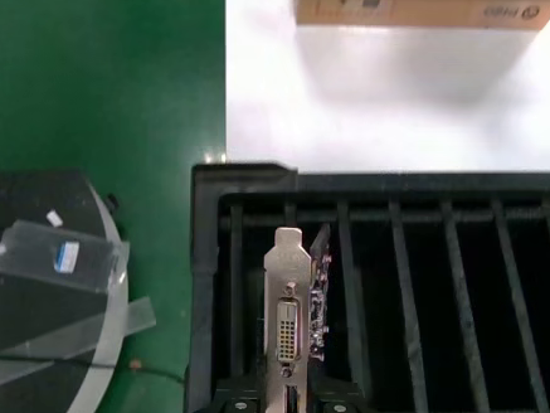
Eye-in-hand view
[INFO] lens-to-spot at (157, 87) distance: 1.4 metres
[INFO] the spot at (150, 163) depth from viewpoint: 1.3 metres
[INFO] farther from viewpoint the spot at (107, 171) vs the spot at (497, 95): the spot at (107, 171)
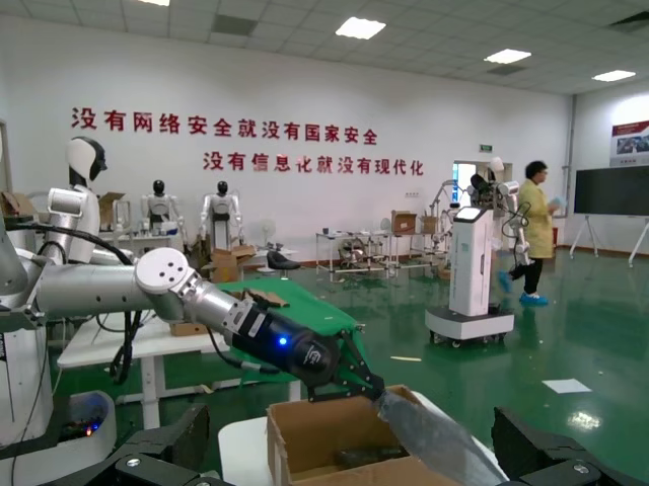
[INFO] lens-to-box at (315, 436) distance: 0.8 metres
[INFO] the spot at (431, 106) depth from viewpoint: 6.7 metres
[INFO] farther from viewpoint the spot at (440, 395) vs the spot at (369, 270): the spot at (369, 270)
